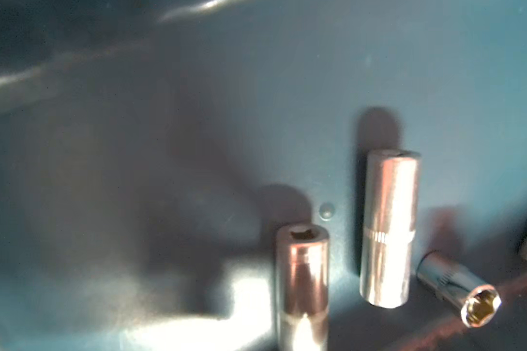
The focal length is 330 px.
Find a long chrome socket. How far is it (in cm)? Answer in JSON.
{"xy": [302, 309], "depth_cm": 10.1}
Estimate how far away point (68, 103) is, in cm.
8.4
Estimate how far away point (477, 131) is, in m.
0.121
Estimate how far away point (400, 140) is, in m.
0.113
